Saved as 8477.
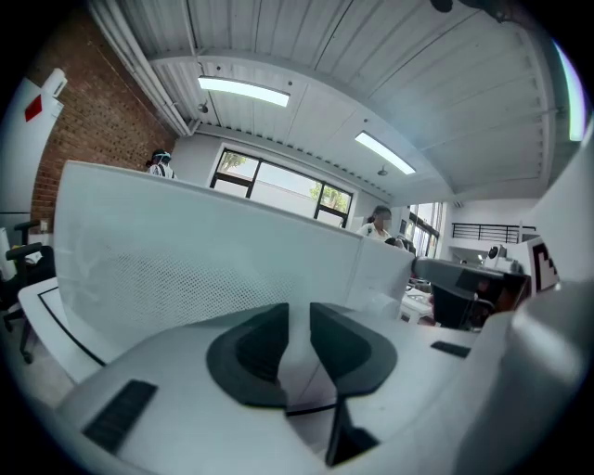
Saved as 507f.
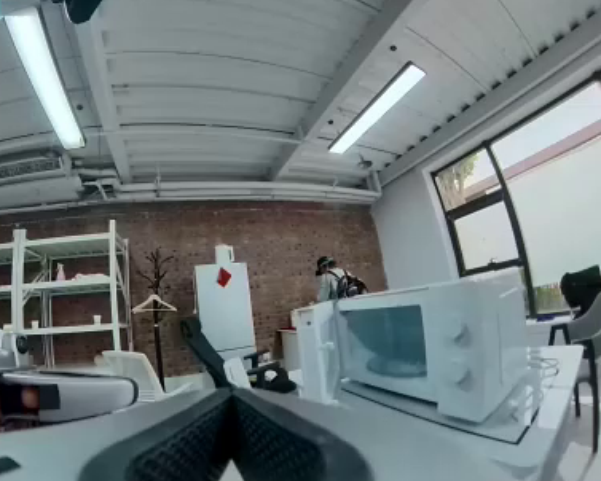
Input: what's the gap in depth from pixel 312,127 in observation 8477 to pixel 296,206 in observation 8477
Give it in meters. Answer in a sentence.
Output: Relative to the camera, pixel 296,206 in observation 8477 is deeper than pixel 312,127 in observation 8477 by 1.29 meters.
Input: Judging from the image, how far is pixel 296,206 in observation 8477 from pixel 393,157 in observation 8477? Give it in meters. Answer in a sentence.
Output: The segment joining pixel 296,206 in observation 8477 and pixel 393,157 in observation 8477 has a length of 2.27 meters.
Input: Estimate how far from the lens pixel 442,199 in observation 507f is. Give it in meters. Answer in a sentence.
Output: The range from the camera to pixel 442,199 in observation 507f is 3.46 meters.
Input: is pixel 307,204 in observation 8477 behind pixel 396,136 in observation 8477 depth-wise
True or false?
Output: true
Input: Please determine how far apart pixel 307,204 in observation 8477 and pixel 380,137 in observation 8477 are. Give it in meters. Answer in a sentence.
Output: In the real scene, pixel 307,204 in observation 8477 and pixel 380,137 in observation 8477 are separated by 2.11 meters, point to point.
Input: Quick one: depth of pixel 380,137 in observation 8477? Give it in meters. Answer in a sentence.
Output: The camera is separated from pixel 380,137 in observation 8477 by 1.81 meters.
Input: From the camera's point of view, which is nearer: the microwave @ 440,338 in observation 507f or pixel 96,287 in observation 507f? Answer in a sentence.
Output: Comparing the microwave @ 440,338 in observation 507f and pixel 96,287 in observation 507f, the smaller distance from the camera belongs to the microwave @ 440,338 in observation 507f.
